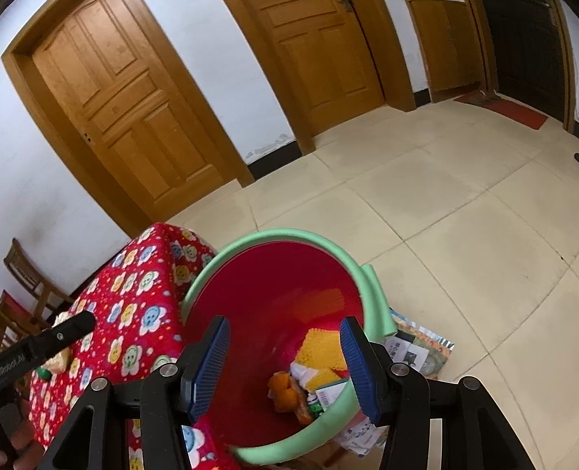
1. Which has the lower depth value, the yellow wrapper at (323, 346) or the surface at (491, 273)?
yellow wrapper at (323, 346)
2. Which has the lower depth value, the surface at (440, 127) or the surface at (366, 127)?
surface at (440, 127)
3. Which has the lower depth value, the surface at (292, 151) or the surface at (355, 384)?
surface at (355, 384)
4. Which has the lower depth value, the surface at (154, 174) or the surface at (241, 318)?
surface at (241, 318)
